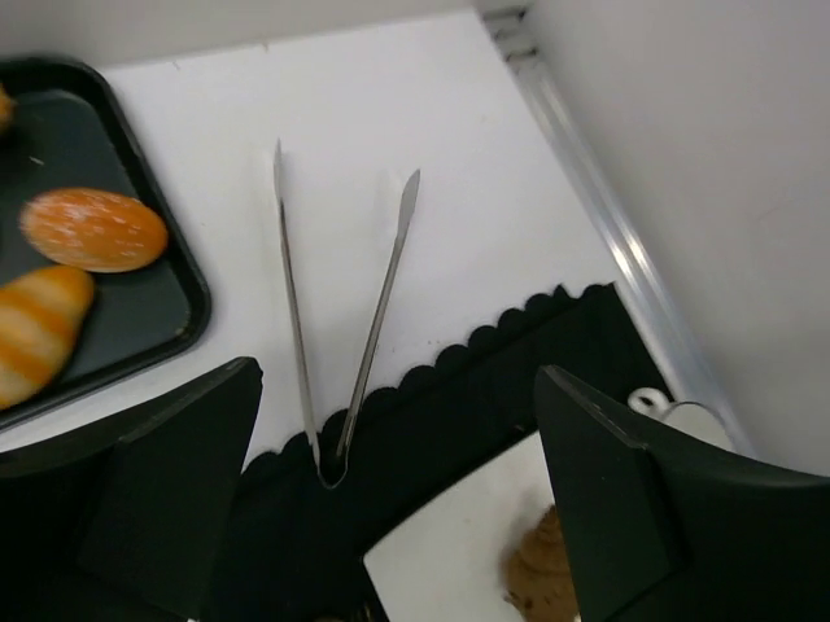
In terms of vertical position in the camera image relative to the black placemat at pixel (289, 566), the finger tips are further up.
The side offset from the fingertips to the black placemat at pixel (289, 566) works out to 3.2 inches to the left.
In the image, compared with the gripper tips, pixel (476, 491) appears lower.
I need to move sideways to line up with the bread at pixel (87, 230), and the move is 8.1 inches to the left.
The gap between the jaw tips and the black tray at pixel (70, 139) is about 14.4 inches.
